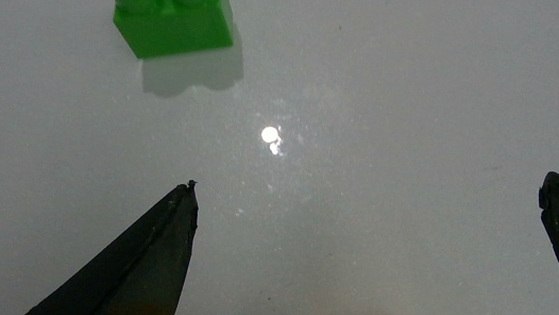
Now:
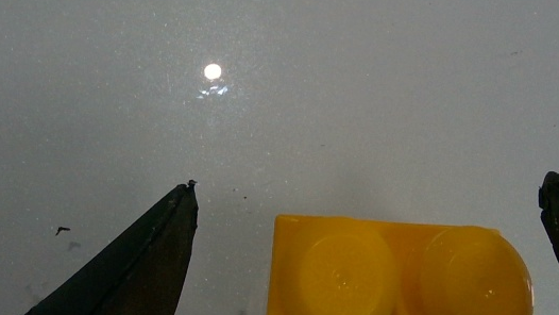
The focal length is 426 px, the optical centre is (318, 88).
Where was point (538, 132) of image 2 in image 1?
[518, 238]
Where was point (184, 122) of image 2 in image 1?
[225, 233]
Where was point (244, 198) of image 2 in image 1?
[269, 297]
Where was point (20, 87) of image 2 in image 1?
[109, 206]
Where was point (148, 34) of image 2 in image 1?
[200, 161]
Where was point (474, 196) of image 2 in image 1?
[458, 297]
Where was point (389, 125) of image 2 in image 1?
[387, 233]
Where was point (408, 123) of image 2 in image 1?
[403, 232]
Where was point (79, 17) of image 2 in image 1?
[150, 149]
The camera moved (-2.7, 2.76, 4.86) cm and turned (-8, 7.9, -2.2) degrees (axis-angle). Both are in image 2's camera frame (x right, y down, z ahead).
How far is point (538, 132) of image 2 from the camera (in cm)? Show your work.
Same point in image 1: (518, 238)
Lens distortion: small
With the camera's turn undone = (518, 238) rotated by (8, -7.9, 2.2) degrees = (440, 174)
Parallax in x = 440 - 538 = -98 px
Pixels from centre = 440 - 318 = 122 px
Depth = (focal length · move right - pixels from centre · move ahead) / parallax = (426 · (-2.7) - 122 · 4.86) / (-98) = (-1150.2 - 592.92) / (-98) = -1743.12 / (-98) = 17.8 cm
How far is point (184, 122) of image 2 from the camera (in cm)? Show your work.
Same point in image 1: (225, 233)
Lens distortion: small
With the camera's turn undone = (225, 233) rotated by (8, -7.9, 2.2) degrees = (161, 169)
Parallax in y = 169 - 122 = 47 px
Pixels from centre = 169 - 88 = 81 px
Depth = (focal length · move down - pixels from centre · move ahead) / parallax = (426 · 2.76 - 81 · 4.86) / 47 = (1175.76 - 393.66) / 47 = 782.1 / 47 = 16.6 cm
